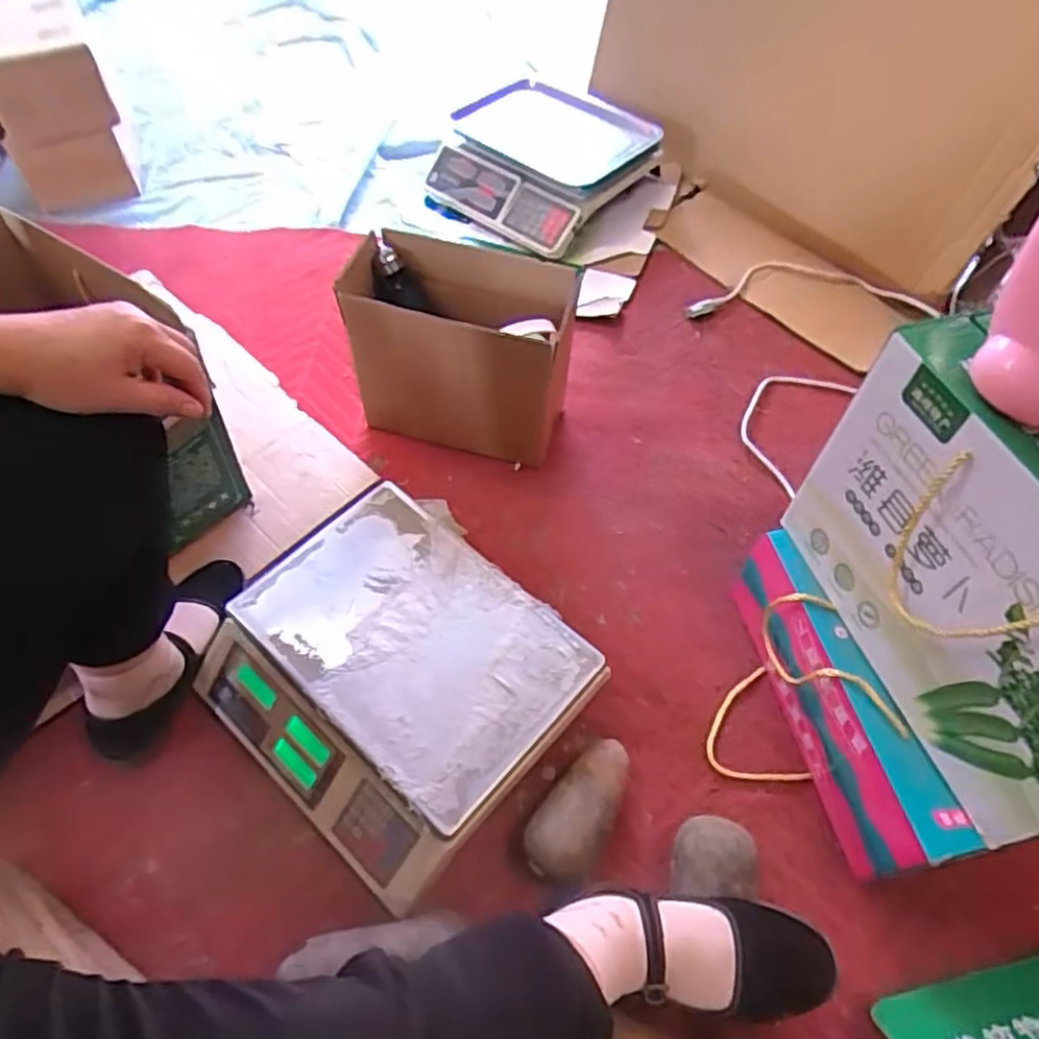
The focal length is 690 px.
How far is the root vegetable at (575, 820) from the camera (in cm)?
68.2
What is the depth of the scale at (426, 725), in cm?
73.9
